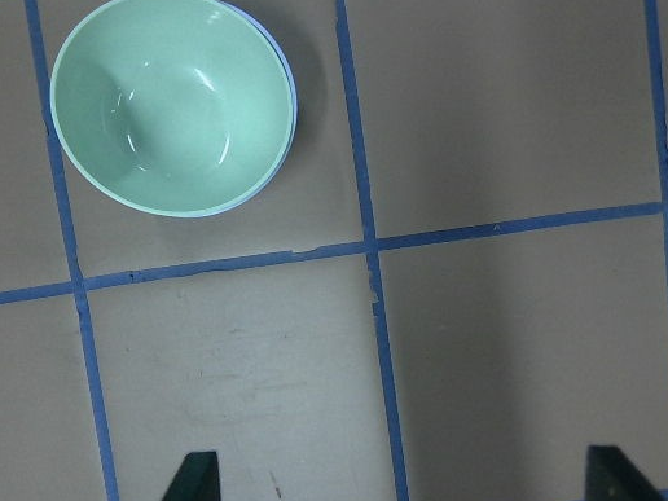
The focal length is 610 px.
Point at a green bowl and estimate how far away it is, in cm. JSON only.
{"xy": [174, 95], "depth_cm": 47.3}
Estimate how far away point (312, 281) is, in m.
0.500
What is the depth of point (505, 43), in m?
0.475
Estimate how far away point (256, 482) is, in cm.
51.8
